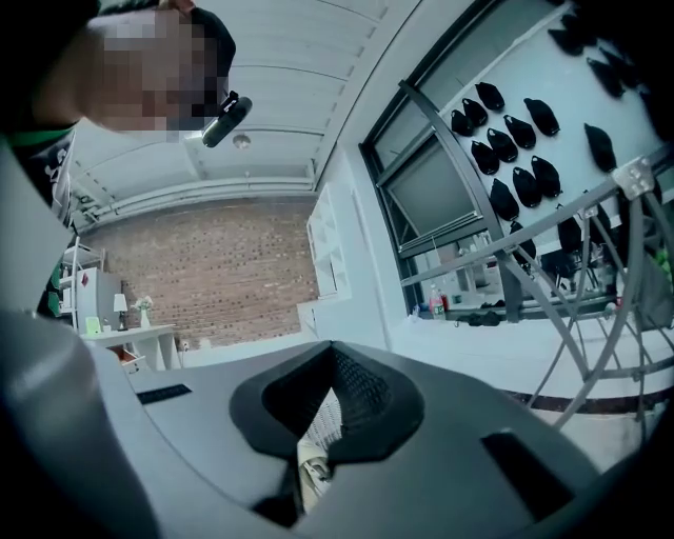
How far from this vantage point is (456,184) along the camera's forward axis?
1.06m

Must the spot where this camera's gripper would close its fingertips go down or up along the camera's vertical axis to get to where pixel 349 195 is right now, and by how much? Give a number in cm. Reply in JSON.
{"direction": "up", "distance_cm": 77.0}

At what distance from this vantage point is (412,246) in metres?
1.41

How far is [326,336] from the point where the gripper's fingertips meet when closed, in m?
1.21

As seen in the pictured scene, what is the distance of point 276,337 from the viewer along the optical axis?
2.07 meters

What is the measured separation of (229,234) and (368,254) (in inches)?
79.77

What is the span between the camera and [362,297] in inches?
54.55

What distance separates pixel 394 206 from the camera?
1.66m

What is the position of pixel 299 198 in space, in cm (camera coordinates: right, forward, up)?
(-60.4, 265.3, 114.7)

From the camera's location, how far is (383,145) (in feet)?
5.55

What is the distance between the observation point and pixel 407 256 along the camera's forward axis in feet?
4.89

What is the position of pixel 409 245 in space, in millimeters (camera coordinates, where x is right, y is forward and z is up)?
(714, 1434, 172)

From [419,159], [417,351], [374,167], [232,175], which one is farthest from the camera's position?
[232,175]

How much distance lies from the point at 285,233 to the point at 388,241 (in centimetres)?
158.2

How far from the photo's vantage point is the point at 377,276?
1476mm

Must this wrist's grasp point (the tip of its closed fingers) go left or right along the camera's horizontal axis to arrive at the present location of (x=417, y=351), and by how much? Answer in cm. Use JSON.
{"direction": "right", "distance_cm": 66.4}

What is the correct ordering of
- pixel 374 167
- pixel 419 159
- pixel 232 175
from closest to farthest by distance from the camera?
1. pixel 419 159
2. pixel 374 167
3. pixel 232 175

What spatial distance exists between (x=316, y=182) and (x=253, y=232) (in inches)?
51.28

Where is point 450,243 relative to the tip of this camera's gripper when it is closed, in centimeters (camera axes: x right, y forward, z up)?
(92.0, 98.4, 21.2)

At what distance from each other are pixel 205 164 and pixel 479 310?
3625 millimetres

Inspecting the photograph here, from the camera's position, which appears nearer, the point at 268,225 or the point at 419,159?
the point at 419,159

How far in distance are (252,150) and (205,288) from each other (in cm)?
206.3

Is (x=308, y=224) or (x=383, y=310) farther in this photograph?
(x=308, y=224)

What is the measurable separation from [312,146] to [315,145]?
0.05 meters

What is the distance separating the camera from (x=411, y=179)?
142.1cm

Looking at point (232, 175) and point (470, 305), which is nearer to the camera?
point (470, 305)

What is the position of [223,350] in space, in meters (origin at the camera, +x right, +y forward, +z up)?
(-1.503, 1.769, -1.178)
